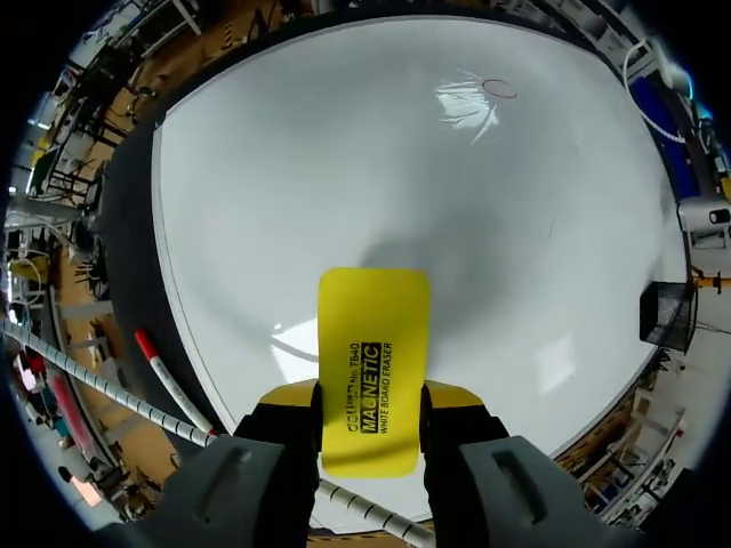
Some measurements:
<question>Say whether the point at (350, 401) is located less than 210 mm from the camera that shot this.</question>
<answer>yes</answer>
<question>does the camera sit more than 300 mm from the point at (436, 77)</question>
<answer>no</answer>
<question>i need the depth for the point at (226, 224)
I need it in millimetres.</question>
<answer>168 mm</answer>
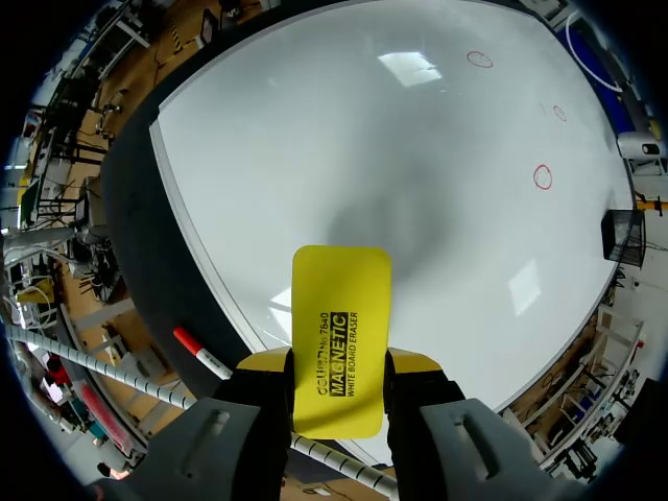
<question>Say whether the point at (412, 333) is located less than 78 mm from the camera that shot this.</question>
<answer>no</answer>
<question>does the camera sit more than 91 mm from the point at (349, 237)</question>
<answer>yes</answer>
<question>i need the depth for the point at (214, 223)
I need it in millimetres.</question>
<answer>172 mm</answer>
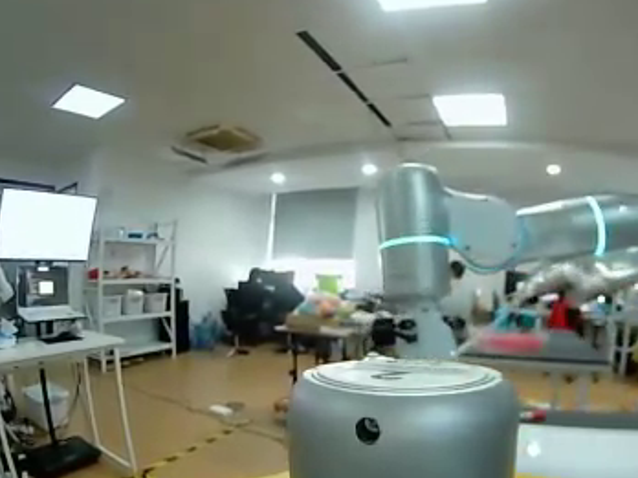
<question>Say whether the point at (418, 176) is located less than 860 mm from the camera that shot this.</question>
<answer>yes</answer>
<question>does the camera sit more than 4600 mm from the point at (228, 290)</question>
<answer>yes</answer>
<question>i need the depth for the point at (472, 123)
I need it in millimetres.</question>
<answer>3492 mm</answer>
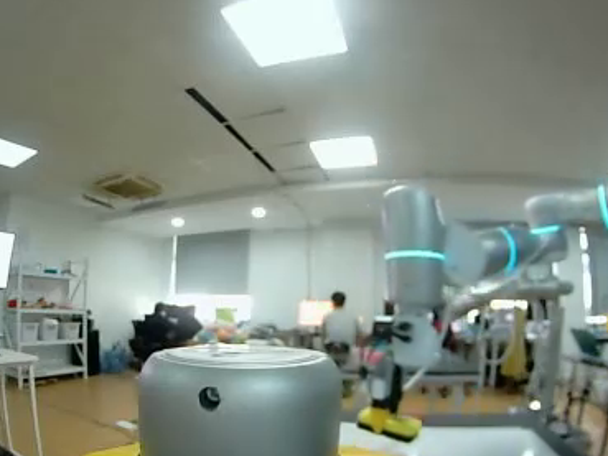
<question>Say whether the point at (379, 260) is located less than 10000 mm from the camera that shot this.</question>
<answer>yes</answer>
<question>does the camera sit more than 4800 mm from the point at (20, 379)</question>
<answer>no</answer>
<question>i need the depth for the point at (302, 288)
I need it in millimetres.</question>
<answer>5247 mm</answer>
